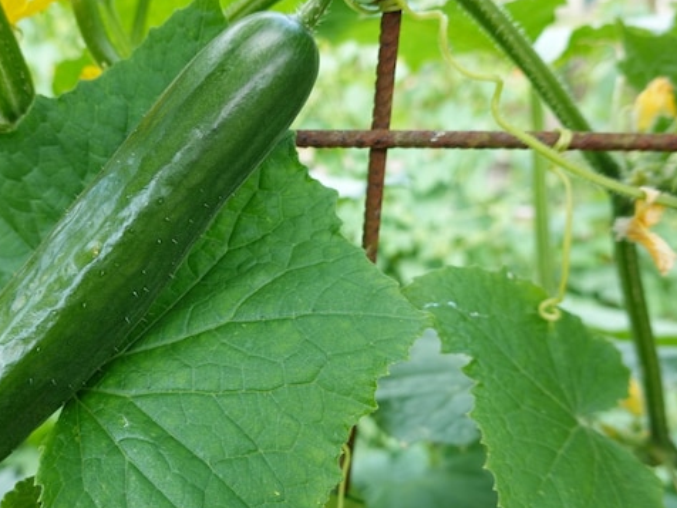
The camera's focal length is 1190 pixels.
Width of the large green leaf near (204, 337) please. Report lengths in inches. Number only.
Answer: 5.8
